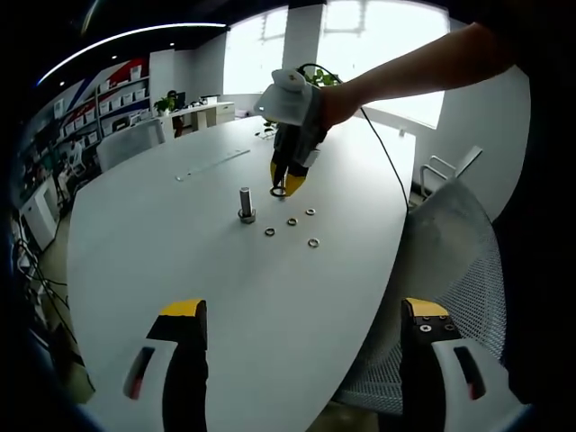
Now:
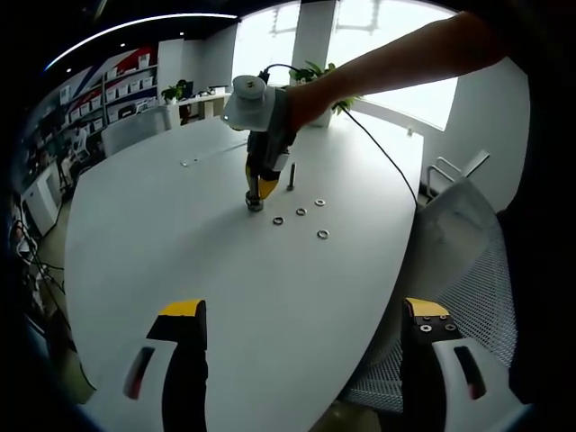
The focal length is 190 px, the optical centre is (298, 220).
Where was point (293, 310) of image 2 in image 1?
[287, 316]
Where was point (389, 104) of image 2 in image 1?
[382, 107]
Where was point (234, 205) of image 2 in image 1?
[229, 217]
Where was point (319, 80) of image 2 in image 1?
moved
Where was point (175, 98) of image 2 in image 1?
[167, 109]
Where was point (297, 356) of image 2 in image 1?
[292, 361]
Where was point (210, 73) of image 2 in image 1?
[201, 83]
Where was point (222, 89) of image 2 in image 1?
[214, 99]
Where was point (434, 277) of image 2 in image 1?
[426, 279]
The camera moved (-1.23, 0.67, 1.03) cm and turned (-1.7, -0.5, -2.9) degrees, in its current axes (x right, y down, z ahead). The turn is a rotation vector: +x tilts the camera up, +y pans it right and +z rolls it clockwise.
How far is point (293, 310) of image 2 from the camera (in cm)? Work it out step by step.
Match in image 1: (287, 316)
Lens distortion: too large to triangulate
Estimated depth ~ 21.3 cm
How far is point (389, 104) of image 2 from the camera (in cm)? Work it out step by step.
Match in image 1: (382, 107)
Lens distortion: too large to triangulate
Estimated depth ~ 197.6 cm
